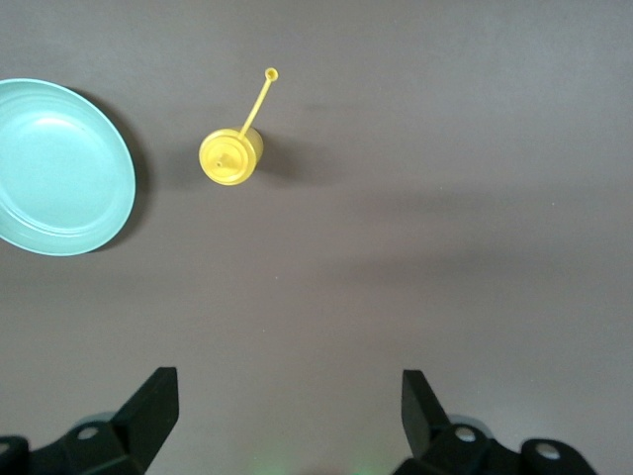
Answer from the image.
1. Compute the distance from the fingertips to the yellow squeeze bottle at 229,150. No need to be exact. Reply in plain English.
Estimated at 211 mm.
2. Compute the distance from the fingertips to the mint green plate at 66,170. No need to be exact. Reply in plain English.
Estimated at 429 mm.
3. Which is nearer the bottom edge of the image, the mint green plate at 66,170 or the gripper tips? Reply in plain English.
The gripper tips are closer to the bottom edge than the mint green plate at 66,170.
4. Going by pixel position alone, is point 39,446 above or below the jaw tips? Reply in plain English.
Point 39,446 appears below the jaw tips in the camera image.
